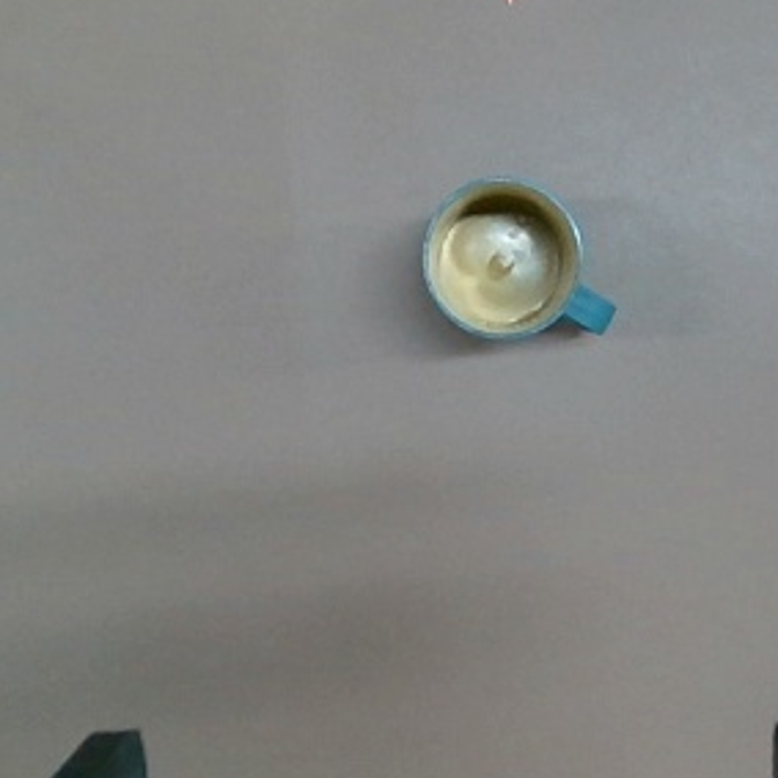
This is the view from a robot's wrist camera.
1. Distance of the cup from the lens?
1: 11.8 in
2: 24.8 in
2: 24.8 in
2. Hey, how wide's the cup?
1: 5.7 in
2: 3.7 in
2: 3.7 in
